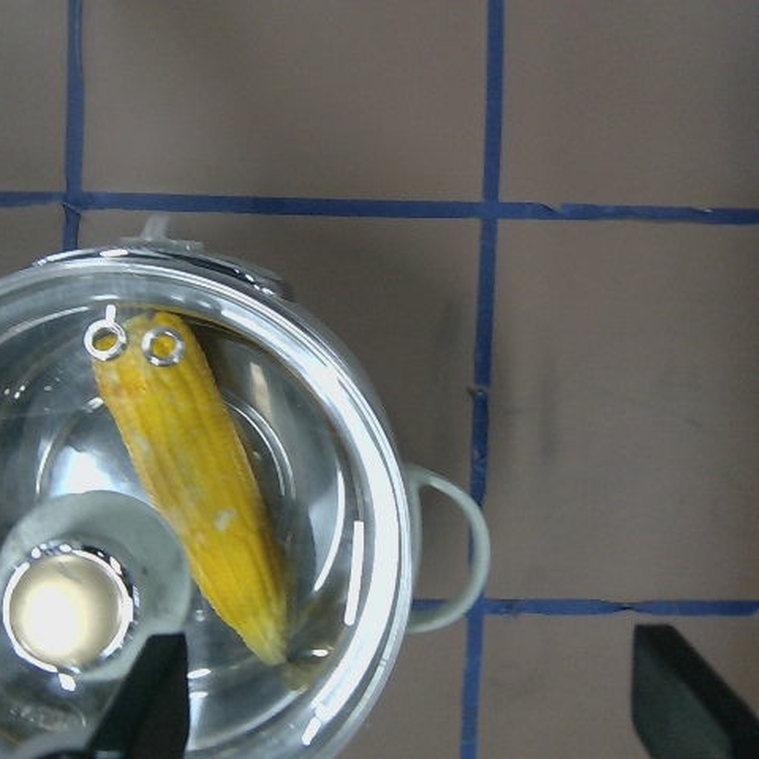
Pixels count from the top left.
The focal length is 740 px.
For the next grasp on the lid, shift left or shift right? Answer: Confirmed: left.
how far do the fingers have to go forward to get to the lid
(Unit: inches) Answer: Approximately 3.9 in.
